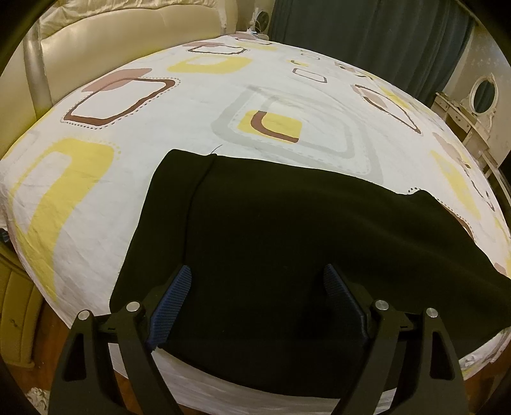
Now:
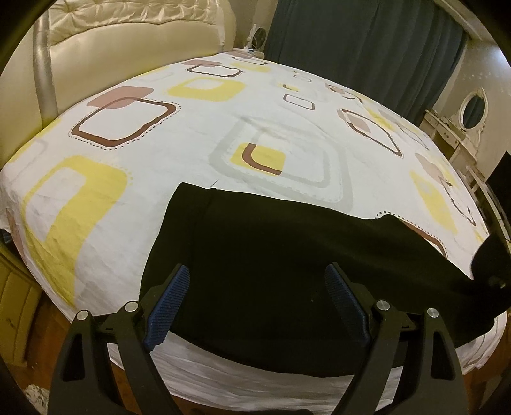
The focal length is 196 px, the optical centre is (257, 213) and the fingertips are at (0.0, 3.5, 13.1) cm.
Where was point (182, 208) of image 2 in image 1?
[172, 180]
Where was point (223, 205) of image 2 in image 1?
[226, 174]
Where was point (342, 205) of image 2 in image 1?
[372, 178]
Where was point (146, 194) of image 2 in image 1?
[134, 168]
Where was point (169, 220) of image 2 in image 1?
[154, 196]
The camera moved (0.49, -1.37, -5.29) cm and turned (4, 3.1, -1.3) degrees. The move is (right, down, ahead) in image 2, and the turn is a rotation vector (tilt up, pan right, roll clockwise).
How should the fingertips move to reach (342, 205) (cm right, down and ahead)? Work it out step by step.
In image 1: (372, 178)
Lens distortion: too large to triangulate
Depth by eye ≈ 28.0 cm
Right of the camera ≈ 13.0 cm
Down from the camera ≈ -1.1 cm
From the fingertips = (right, down, depth) - fingertips = (13.0, -1.1, 28.0) - (0.0, 3.5, 13.1) = (13.0, -4.6, 14.9) cm
Would the fingertips close on that exact spot? no
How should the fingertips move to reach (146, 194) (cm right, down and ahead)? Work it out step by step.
In image 1: (134, 168)
Lens distortion: too large to triangulate
Depth by eye ≈ 22.0 cm
Right of the camera ≈ -14.1 cm
Down from the camera ≈ -2.4 cm
From the fingertips = (right, down, depth) - fingertips = (-14.1, -2.4, 22.0) - (0.0, 3.5, 13.1) = (-14.1, -5.9, 8.9) cm
Would the fingertips close on that exact spot? no
